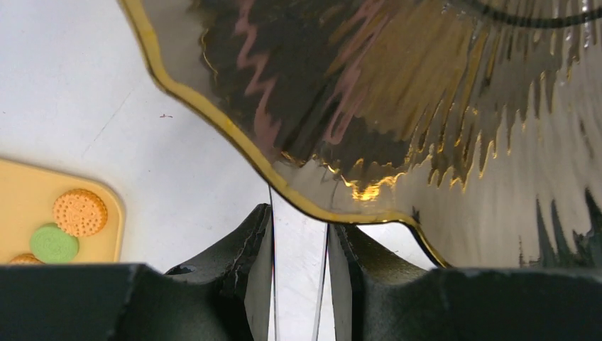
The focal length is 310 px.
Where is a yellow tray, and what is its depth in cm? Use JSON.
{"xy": [32, 185], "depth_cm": 29.9}
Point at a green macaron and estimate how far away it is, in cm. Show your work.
Position in the image: (53, 245)
Endpoints: (34, 233), (72, 258)
Span in the image = √((72 − 34)² + (258 − 233)²) = 45 px
Actual span ≈ 4.4 cm
Distance = focal length × actual span ÷ span in the image = 310 × 4.4 ÷ 45 = 30.3 cm
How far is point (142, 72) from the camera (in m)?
0.282
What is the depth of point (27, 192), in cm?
30.0
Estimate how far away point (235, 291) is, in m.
0.059
